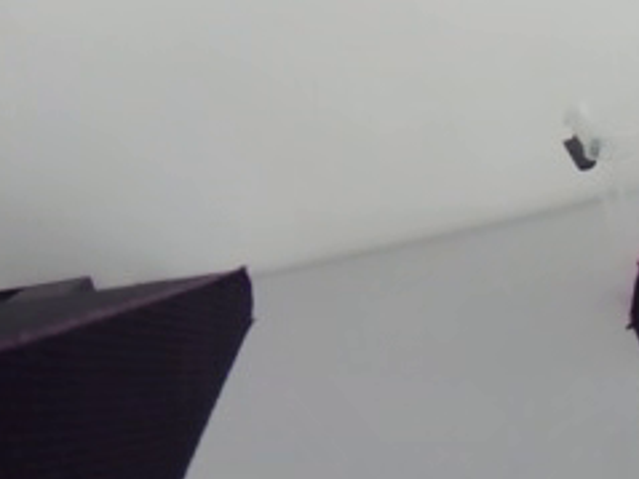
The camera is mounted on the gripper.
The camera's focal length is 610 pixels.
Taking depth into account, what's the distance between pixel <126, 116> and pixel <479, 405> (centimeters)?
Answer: about 62.4 centimetres
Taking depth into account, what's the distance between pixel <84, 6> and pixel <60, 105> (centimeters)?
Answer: about 14.8 centimetres
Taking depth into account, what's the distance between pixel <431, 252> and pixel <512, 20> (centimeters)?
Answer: about 31.6 centimetres
